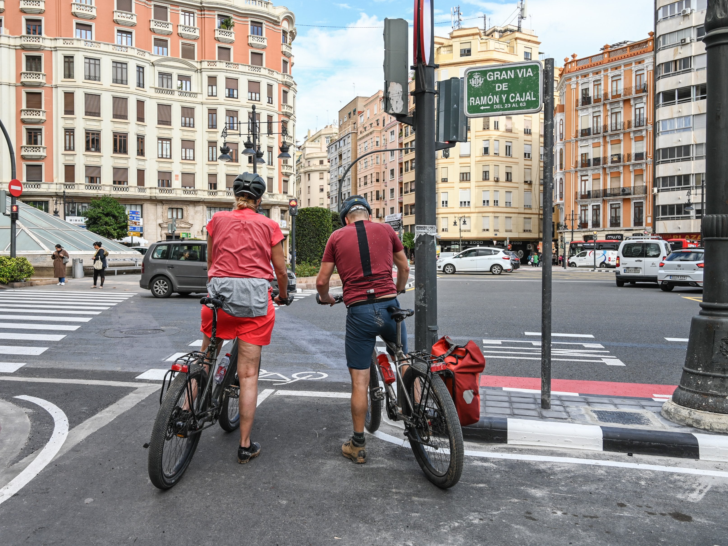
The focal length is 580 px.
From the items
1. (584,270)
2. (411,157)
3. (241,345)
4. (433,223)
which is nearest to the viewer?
(241,345)

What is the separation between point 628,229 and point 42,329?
5711 centimetres

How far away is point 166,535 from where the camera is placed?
299 cm

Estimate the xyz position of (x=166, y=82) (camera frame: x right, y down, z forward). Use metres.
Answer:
(-18.23, -17.56, 52.09)

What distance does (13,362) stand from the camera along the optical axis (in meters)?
7.59

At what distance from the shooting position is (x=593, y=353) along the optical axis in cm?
863

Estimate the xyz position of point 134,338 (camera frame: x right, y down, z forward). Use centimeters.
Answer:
(-386, 109, 955)

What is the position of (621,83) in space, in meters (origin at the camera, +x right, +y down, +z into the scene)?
(24.92, -18.40, 57.08)

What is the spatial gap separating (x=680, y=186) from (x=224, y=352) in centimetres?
5395

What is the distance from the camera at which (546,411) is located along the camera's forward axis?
5100 millimetres

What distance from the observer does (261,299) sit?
3963 mm

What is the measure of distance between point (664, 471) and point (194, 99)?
55.1 metres

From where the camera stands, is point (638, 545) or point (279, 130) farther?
point (279, 130)

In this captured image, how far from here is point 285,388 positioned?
6.28 m

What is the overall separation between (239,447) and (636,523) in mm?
2470

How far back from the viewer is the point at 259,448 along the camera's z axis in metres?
4.19

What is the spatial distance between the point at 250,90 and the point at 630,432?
181 ft

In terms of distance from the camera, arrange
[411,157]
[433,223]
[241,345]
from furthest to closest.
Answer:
[411,157]
[433,223]
[241,345]

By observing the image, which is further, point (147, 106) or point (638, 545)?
point (147, 106)

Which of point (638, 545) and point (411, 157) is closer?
point (638, 545)

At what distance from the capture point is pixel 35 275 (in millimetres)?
23943

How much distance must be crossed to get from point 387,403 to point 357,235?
1222 millimetres

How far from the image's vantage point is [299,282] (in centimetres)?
2108
